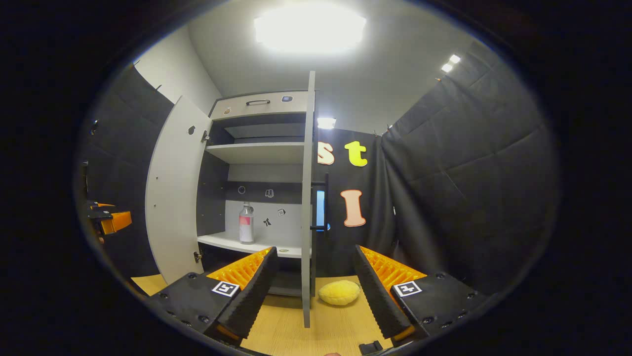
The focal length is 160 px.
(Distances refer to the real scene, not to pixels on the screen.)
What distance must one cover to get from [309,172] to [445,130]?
2.693 ft

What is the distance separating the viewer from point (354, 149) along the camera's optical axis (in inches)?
49.61

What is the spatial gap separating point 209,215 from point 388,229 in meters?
1.129

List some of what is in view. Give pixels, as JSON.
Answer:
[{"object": "table", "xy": [281, 327]}]

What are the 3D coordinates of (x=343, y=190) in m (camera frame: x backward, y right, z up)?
(-1.114, 0.195, -0.071)

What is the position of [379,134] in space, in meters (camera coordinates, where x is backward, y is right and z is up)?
(-1.440, 0.637, 0.531)

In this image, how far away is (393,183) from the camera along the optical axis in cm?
109.7

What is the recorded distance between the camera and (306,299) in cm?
23.9

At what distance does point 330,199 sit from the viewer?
3.539ft

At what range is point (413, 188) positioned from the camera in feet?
2.893

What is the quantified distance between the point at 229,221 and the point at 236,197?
0.157m

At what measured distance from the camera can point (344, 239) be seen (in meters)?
1.028

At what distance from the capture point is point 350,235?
1036mm

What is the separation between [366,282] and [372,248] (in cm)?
109.2

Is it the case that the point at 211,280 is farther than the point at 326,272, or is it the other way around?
the point at 326,272

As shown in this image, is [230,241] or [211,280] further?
[230,241]

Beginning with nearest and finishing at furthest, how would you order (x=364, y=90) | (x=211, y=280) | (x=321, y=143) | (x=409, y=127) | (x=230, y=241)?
1. (x=211, y=280)
2. (x=230, y=241)
3. (x=409, y=127)
4. (x=321, y=143)
5. (x=364, y=90)

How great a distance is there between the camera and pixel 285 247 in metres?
0.612
